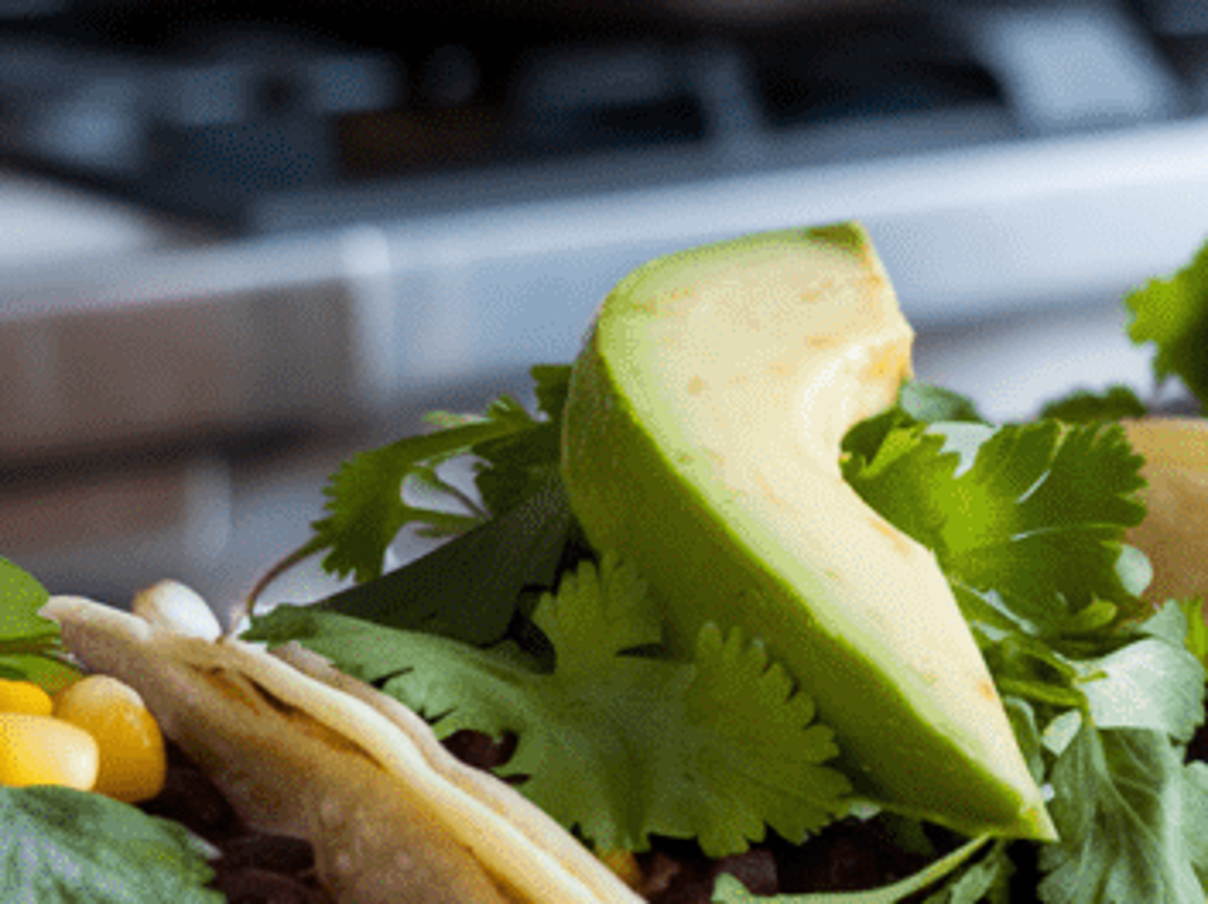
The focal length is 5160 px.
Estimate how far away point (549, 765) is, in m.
0.503
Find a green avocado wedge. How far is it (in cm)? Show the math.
Pixel: (778, 501)
Edge pixels: (651, 261), (973, 830)
Size in pixels = √((973 - 651)² + (830 - 261)²) = 654 px
True size ≈ 6.4 cm
Depth = focal length × true size / size in pixels = 5160 × 6.4 / 654 = 50.5 cm
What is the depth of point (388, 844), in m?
0.496
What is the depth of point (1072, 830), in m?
0.516
